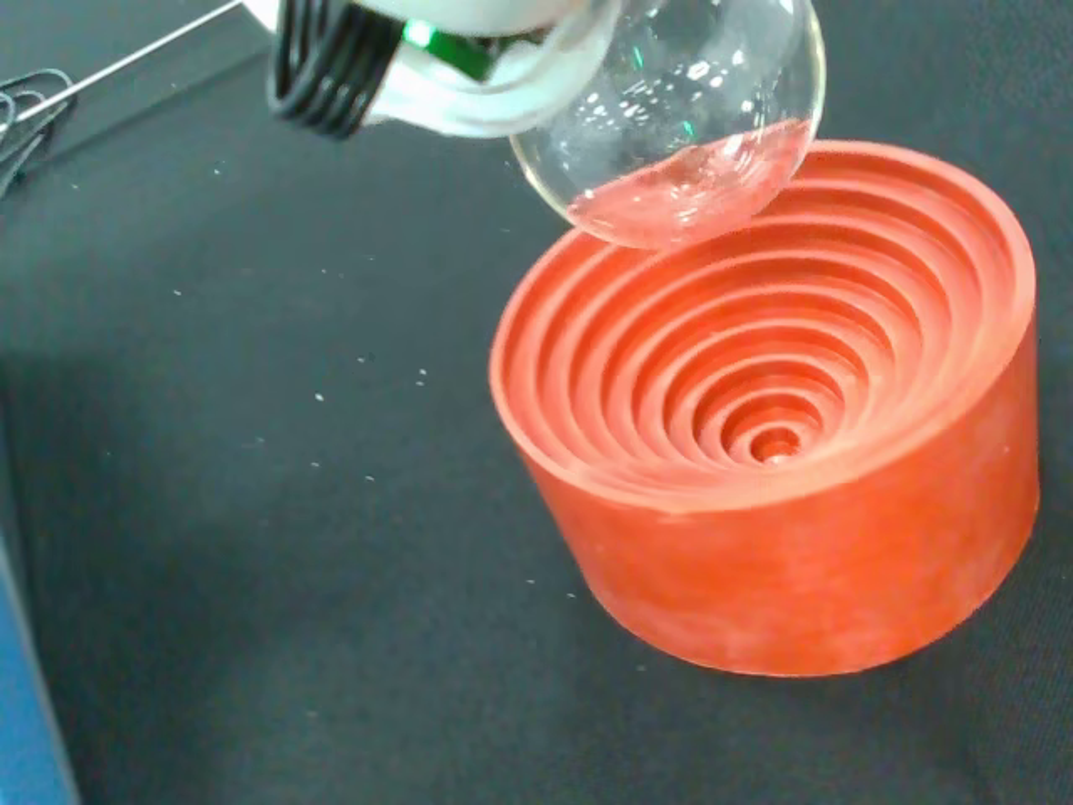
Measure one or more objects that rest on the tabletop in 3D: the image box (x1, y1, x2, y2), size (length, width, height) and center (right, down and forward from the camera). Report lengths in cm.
- red round flask stand: [490, 141, 1039, 676], [9.0, 8.2, 5.2], [4.5, 0.3, 19.3] cm

